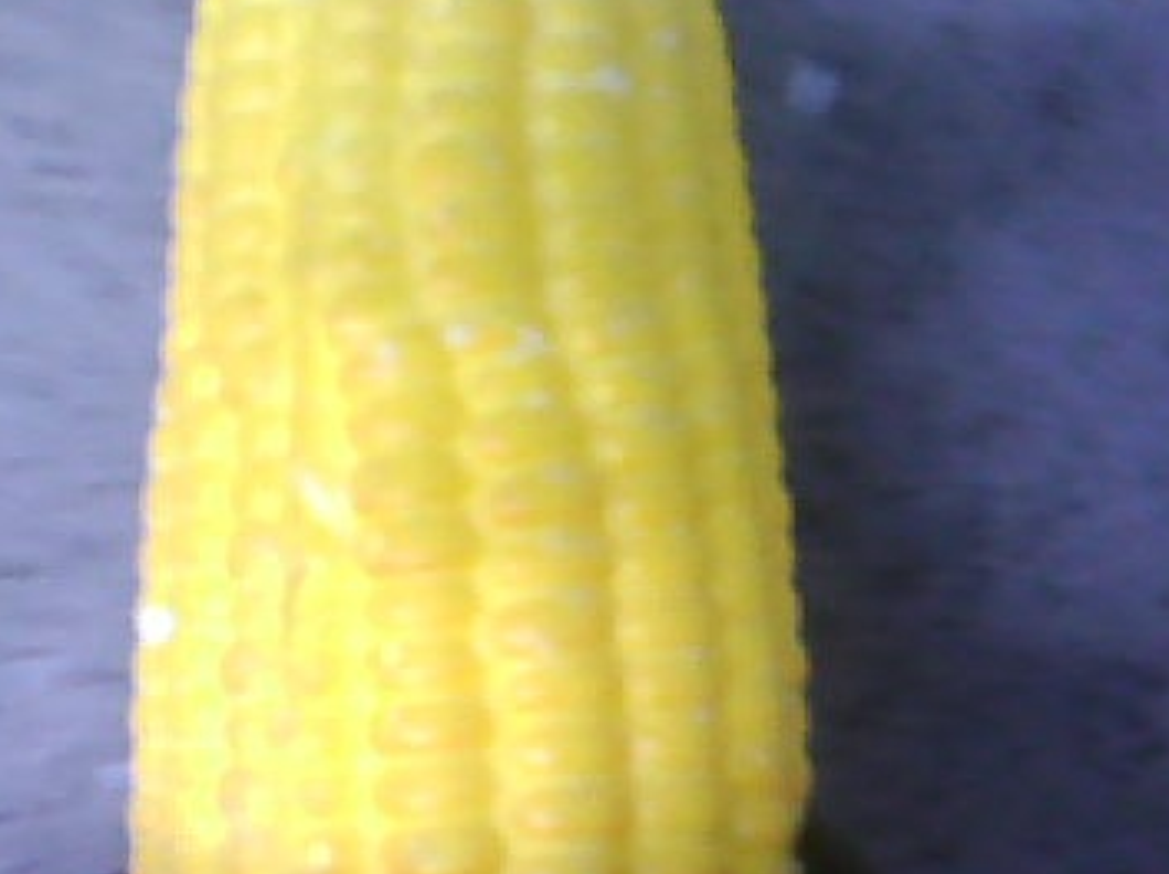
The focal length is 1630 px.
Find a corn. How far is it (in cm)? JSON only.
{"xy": [465, 557], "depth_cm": 9.1}
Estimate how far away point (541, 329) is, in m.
0.10
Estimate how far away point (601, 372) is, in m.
0.10
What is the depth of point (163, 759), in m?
0.10
